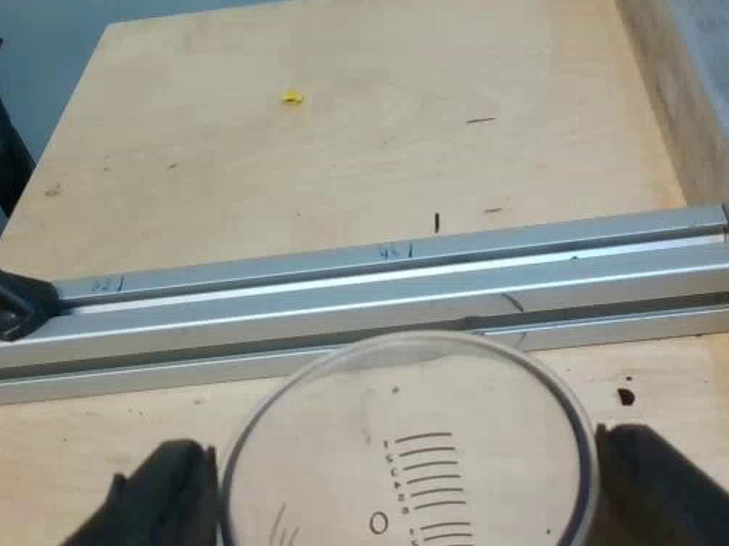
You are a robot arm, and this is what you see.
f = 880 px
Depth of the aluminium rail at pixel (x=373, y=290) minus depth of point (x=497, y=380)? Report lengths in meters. 0.144
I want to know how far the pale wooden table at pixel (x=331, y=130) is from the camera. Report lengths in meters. 0.401
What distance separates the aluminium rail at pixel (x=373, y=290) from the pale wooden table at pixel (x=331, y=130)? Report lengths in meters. 0.140
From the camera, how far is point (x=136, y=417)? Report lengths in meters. 0.294
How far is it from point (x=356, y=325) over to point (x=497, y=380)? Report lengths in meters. 0.148
